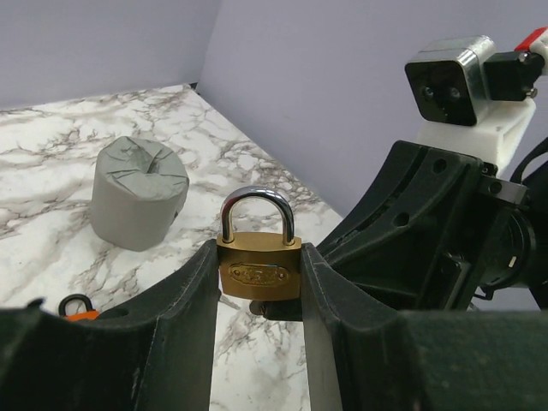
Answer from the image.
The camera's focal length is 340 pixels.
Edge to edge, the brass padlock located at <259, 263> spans 3.6 centimetres.
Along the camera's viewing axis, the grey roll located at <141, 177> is 39.1 centimetres out.
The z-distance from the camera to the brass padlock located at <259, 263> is 14.1 centimetres.
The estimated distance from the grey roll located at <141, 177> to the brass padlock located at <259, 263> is 29.7 centimetres.
